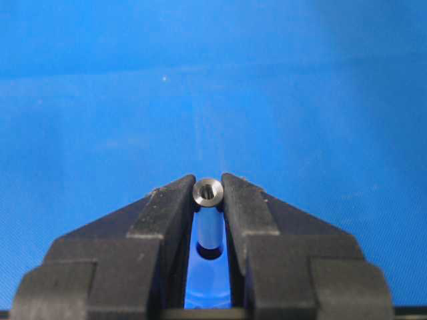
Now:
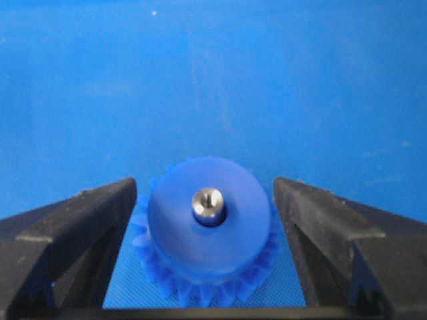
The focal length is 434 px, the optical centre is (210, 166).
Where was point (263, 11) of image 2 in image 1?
[255, 73]
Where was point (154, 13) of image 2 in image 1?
[164, 78]
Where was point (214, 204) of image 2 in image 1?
moved
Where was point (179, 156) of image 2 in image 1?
hidden
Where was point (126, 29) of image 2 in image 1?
[140, 90]
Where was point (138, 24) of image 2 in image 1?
[150, 86]
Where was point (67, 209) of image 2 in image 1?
on the gripper
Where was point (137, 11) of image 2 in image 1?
[149, 75]
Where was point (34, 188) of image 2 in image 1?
[64, 226]
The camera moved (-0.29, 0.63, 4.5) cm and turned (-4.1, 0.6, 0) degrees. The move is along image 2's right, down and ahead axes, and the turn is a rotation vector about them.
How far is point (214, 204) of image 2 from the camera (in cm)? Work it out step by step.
In image 1: it moved, so can't triangulate
Estimated depth ≈ 15.9 cm
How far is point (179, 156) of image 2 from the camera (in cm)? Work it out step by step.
In image 1: hidden, so can't triangulate
Estimated depth ≈ 22.5 cm
